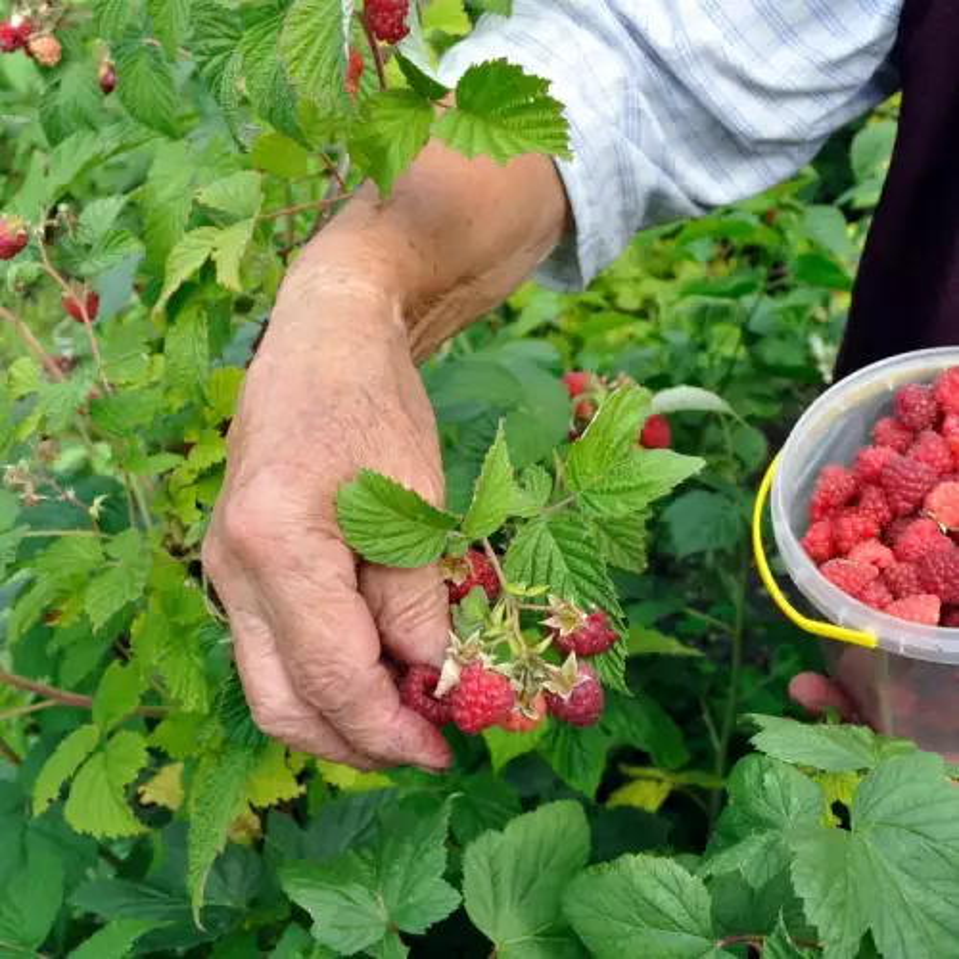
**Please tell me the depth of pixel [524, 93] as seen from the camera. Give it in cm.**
58.1cm

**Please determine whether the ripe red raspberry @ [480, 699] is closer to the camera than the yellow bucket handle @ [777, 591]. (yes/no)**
yes

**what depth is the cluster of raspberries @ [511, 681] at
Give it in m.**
0.572m

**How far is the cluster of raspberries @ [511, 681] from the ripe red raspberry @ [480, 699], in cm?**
1.4cm

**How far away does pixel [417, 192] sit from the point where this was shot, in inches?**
26.7in

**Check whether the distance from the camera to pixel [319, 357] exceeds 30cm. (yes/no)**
yes

